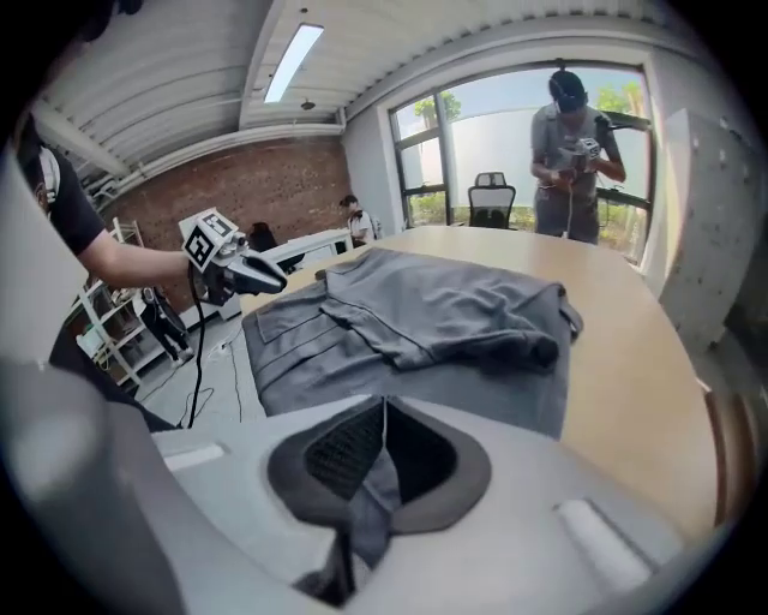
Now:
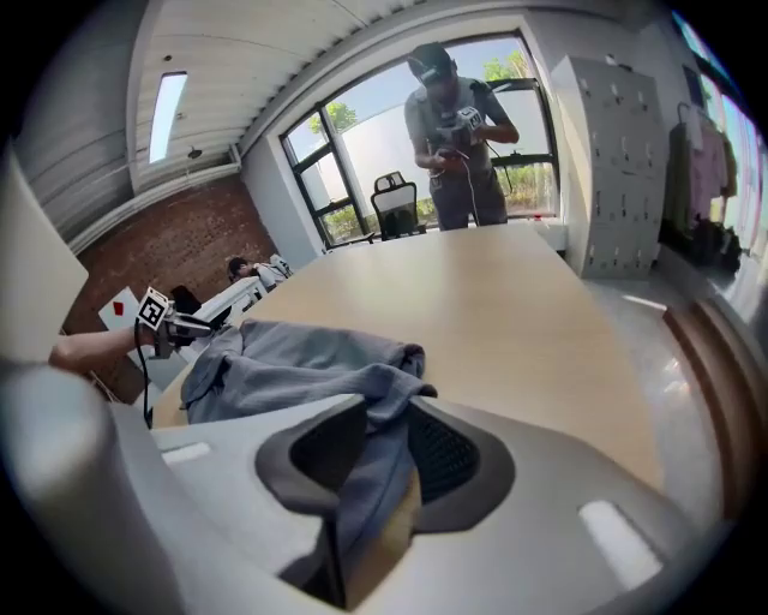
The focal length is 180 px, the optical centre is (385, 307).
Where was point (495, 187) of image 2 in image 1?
[593, 215]
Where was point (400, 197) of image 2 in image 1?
[497, 198]
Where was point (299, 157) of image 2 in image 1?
[402, 135]
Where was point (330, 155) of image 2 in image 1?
[435, 140]
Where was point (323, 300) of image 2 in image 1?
[454, 253]
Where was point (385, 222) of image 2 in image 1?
[476, 218]
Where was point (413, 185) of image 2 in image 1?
[513, 190]
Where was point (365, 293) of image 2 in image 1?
[496, 257]
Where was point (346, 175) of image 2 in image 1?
[446, 163]
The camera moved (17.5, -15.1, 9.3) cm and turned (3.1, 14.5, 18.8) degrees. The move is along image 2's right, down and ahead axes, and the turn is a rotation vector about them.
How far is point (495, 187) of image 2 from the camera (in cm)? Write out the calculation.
Same point in image 1: (593, 215)
Lens distortion: too large to triangulate
Estimated depth ≈ 83.9 cm
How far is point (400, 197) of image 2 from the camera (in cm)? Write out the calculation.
Same point in image 1: (497, 198)
Lens distortion: too large to triangulate
Estimated depth ≈ 170.7 cm
